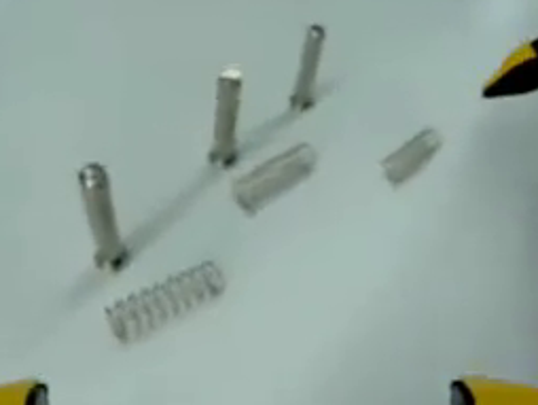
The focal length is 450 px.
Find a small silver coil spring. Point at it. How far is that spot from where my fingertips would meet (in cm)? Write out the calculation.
Where the fingertips would meet: at (255, 388), depth ≈ 11.6 cm
Small silver coil spring: at (138, 314), depth ≈ 18.4 cm
Ahead = object depth - fingertip depth = 18.4 - 11.6 = 6.8 cm
Right of the fingertips ≈ -4.8 cm
Down from the fingertips ≈ 0.1 cm
Total distance = √(ahead² + right² + down²) = √(6.8² + (-4.8)² + 0.1²) = 8.3 cm
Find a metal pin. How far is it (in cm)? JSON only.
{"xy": [111, 253], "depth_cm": 19.3}
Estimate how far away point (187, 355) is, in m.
0.177
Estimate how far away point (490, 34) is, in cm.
44.7
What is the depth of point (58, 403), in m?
0.154
